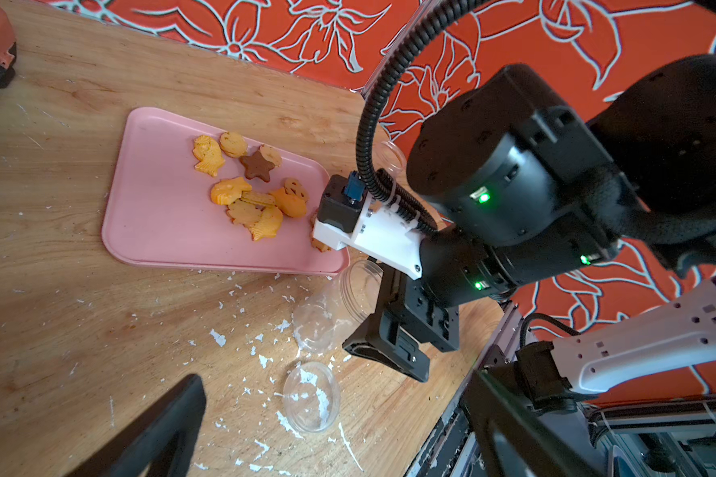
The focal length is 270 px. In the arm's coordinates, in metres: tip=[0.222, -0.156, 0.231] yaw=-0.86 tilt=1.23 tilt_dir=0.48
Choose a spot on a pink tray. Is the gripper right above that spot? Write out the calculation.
Pink tray: pixel (166, 227)
Spot straight below the gripper: (200, 439)
Error right in the picture ≈ -0.093 m
Error up in the picture ≈ 0.182 m
Picture right, in the arm's axes = (cos(yaw), sin(yaw)) = (cos(-0.86), sin(-0.86)) = (0.652, -0.758)
Picture up, in the arm's axes = (-sin(yaw), cos(yaw)) = (0.758, 0.652)
Move = error right * picture right + error up * picture up = -0.093 * (0.652, -0.758) + 0.182 * (0.758, 0.652) = (0.077, 0.189) m
New position = tip + move = (0.222, -0.156) + (0.077, 0.189) = (0.299, 0.033) m
Length of the move = sqrt(0.077^2 + 0.189^2) = 0.204 m
Lined up (within 0.02 m)? 0.204 >= 0.02, so no
